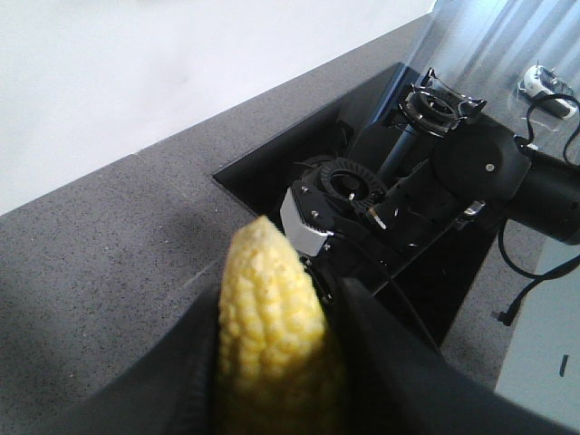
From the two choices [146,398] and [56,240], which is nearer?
[146,398]

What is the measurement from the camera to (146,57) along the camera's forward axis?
1.861 feet

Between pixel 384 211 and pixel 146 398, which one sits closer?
pixel 146 398

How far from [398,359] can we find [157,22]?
1.807 ft

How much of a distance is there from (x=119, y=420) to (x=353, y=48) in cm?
117.0

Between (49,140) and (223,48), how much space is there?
29.3 cm

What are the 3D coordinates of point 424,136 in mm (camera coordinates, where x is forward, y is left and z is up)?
(955, -306, 125)

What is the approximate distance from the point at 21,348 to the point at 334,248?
330 millimetres

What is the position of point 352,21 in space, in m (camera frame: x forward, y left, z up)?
(1.030, -0.164, 0.397)

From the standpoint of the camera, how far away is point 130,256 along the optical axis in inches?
21.77

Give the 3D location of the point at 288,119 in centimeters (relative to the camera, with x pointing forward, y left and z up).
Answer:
(85.1, -1.6, 14.5)

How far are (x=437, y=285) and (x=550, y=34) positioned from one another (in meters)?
1.182

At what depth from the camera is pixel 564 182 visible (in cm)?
32.6

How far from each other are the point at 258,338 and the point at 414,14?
1486 millimetres

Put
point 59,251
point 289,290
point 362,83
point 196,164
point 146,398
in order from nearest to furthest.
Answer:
point 146,398, point 289,290, point 59,251, point 196,164, point 362,83

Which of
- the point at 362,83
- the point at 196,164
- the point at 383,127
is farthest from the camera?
the point at 362,83

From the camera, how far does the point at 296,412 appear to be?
0.087 m

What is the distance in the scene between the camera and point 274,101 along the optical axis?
34.53 inches

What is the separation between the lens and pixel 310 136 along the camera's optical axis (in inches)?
32.85

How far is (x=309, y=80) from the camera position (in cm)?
97.2

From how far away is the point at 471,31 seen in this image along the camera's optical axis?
1.421m

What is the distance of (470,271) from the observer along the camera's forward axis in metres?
0.711

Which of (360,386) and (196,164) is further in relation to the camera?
(196,164)
